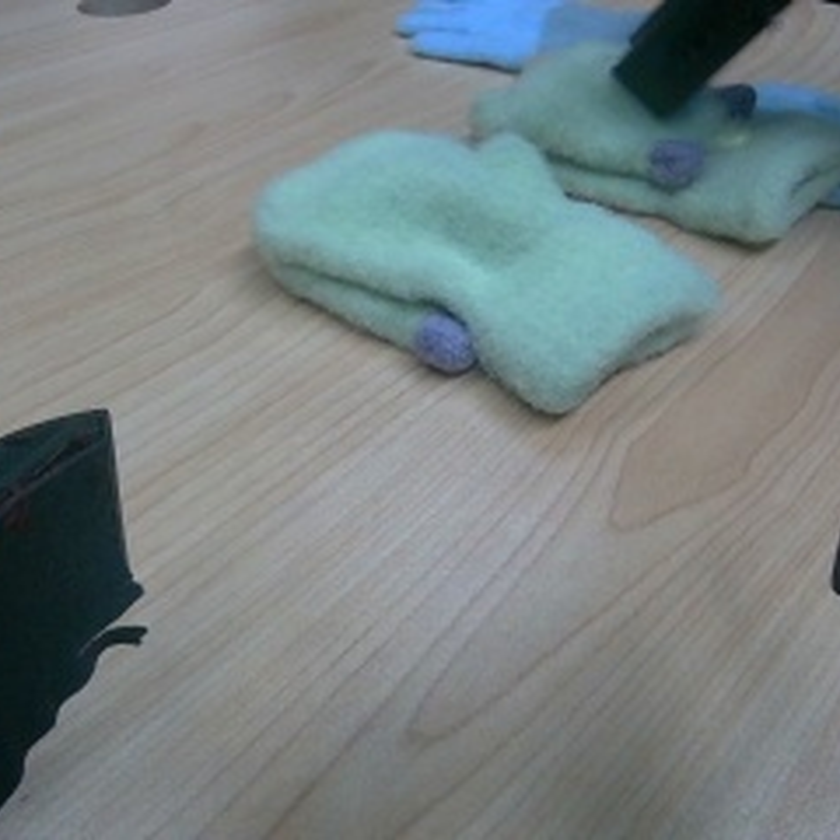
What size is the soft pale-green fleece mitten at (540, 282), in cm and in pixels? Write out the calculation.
Actual span ≈ 10.7 cm
Edge pixels: (307, 166), (667, 346)
Apparent span = sqrt((667 - 307)^2 + (346 - 166)^2) = 402 px
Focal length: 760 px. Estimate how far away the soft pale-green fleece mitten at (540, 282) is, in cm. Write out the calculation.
Depth = focal length * actual span / apparent span = 760 * 10.7 / 402 = 20.2 cm
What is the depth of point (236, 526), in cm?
15.4
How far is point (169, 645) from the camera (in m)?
0.135
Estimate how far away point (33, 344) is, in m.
0.197
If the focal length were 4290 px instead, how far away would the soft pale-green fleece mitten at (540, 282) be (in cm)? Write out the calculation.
Depth = focal length * actual span / apparent span = 4290 * 10.7 / 402 = 114.2 cm
